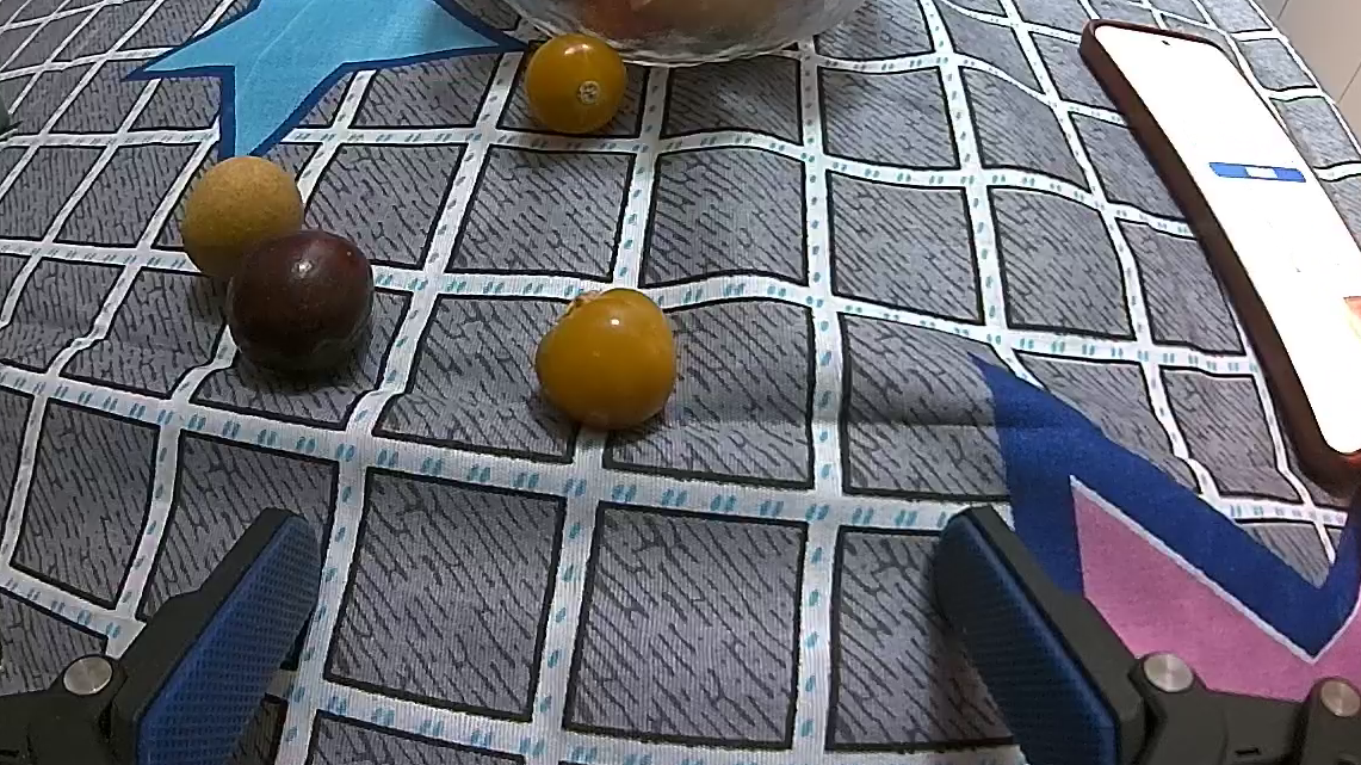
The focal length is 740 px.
Always grabbing the leftmost remaining item in view, which of the tan round fruit at pixel (248, 202) or the yellow fruit at pixel (606, 358) gets picked second?
a) the tan round fruit
b) the yellow fruit
b
If the robot grabbed the tan round fruit at pixel (248, 202) when it meant to grab the yellow fruit at pixel (606, 358), did it err to the right or left?
a) right
b) left
b
